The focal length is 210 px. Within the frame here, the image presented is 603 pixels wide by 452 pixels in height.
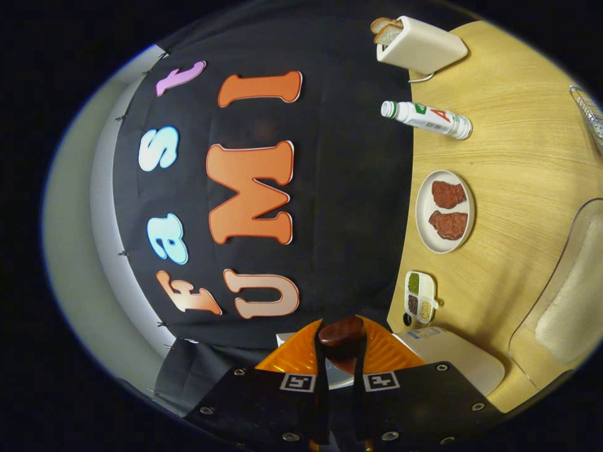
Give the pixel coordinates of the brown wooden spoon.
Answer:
(342,333)

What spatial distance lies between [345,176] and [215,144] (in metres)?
0.467

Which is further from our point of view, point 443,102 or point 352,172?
point 352,172

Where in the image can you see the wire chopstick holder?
(602, 129)

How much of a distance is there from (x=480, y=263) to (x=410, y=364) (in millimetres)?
349

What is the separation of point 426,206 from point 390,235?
288mm

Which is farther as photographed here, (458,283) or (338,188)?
(338,188)

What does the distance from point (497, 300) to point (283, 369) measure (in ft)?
1.237

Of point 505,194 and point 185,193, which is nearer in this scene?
point 505,194

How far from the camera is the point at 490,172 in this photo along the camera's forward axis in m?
0.219

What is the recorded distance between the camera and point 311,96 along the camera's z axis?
52.8 cm

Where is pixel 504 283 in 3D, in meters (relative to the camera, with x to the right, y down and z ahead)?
(0.332, 0.112, 0.190)

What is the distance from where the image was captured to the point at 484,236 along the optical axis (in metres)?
0.252

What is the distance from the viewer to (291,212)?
0.677m

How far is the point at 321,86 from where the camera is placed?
1.678ft

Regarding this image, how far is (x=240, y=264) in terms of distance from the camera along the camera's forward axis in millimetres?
750

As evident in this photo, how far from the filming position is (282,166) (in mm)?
618

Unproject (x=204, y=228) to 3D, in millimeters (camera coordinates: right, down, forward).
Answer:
(-371, 8, 698)

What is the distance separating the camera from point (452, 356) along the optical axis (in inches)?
7.70

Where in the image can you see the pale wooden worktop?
(517, 150)
